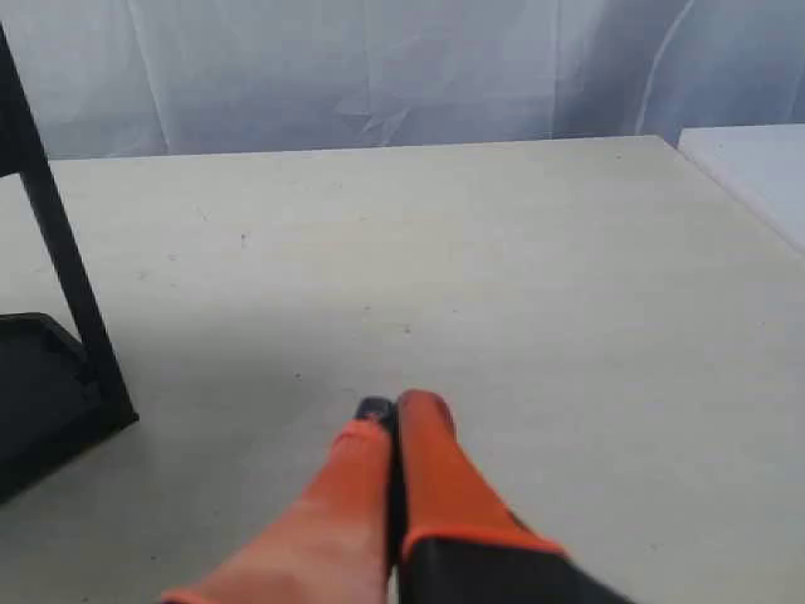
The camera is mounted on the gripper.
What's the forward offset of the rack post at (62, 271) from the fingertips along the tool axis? 6.4 inches in the pointing direction.
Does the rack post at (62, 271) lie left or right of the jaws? Pretty sure it's left.
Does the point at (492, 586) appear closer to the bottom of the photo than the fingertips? Yes.
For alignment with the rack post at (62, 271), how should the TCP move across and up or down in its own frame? Move 5.8 inches to the left and 0.9 inches down.
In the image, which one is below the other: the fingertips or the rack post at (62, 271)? In the image, the fingertips are below the rack post at (62, 271).
